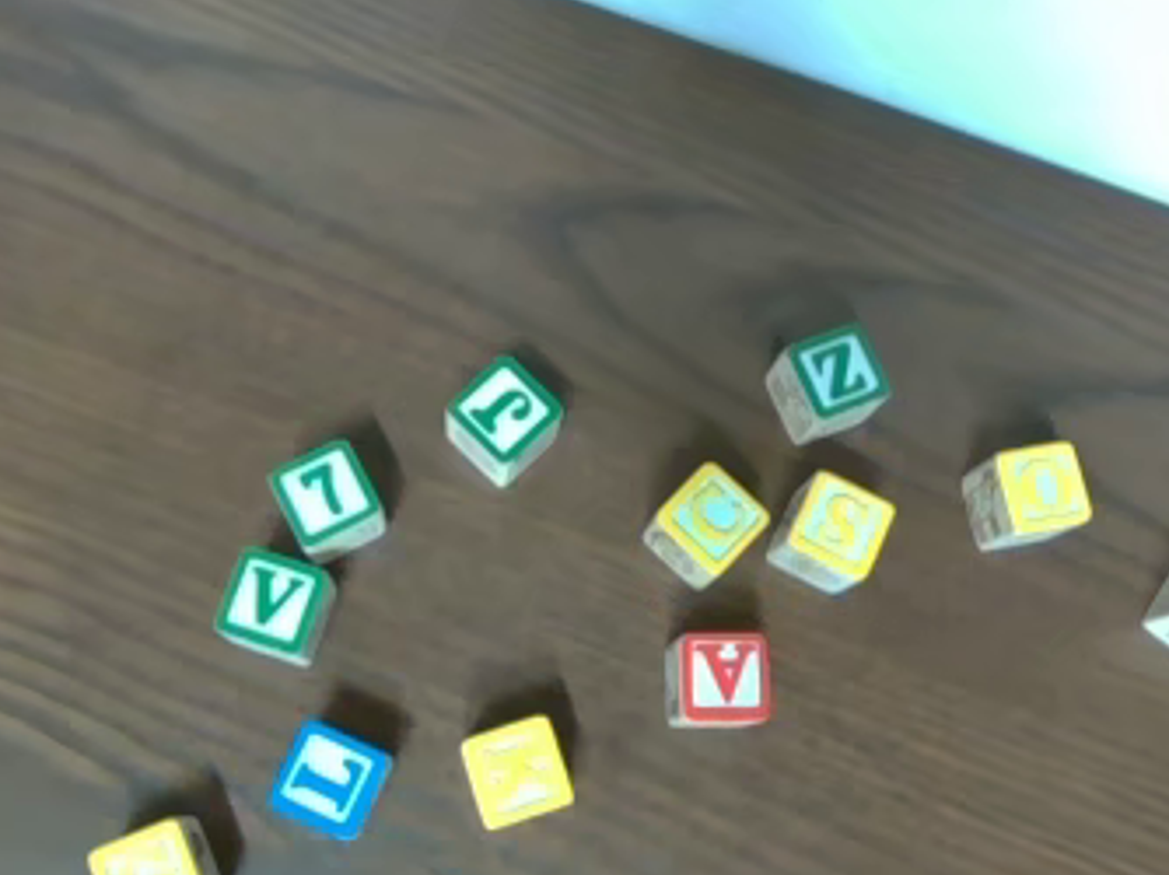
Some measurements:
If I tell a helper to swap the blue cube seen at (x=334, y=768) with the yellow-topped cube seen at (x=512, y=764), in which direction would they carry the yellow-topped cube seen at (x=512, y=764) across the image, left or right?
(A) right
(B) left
B
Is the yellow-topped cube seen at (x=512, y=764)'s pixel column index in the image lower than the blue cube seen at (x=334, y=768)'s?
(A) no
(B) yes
A
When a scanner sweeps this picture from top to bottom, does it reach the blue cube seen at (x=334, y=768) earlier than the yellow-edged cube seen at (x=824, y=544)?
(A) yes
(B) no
B
